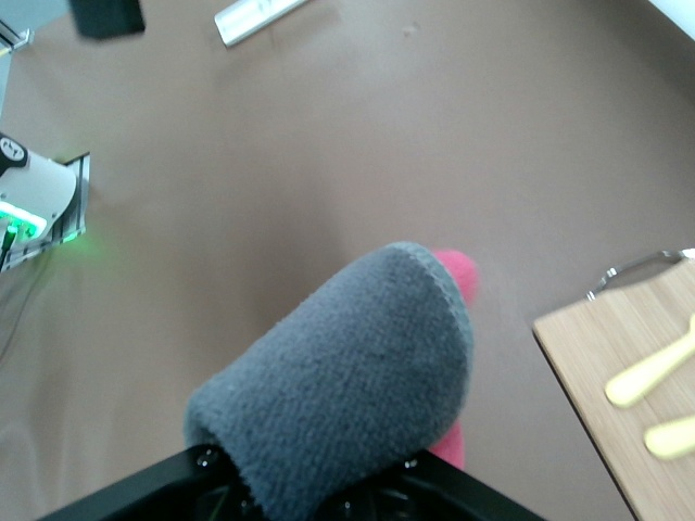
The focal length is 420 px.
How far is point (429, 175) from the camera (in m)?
0.551
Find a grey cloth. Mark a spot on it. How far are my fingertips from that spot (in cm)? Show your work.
Where the fingertips would meet: at (322, 415), depth ≈ 16.4 cm
Grey cloth: at (355, 382), depth ≈ 10.1 cm
Ahead = object depth − fingertip depth = 10.1 − 16.4 = -6.3 cm
Right of the fingertips ≈ 1.2 cm
Down from the fingertips ≈ -3.1 cm
Straight-line distance = √(ahead² + right² + down²) = √((-6.3)² + 1.2² + (-3.1)²) = 7.1 cm
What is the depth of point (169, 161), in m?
0.728
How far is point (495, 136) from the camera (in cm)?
54.3
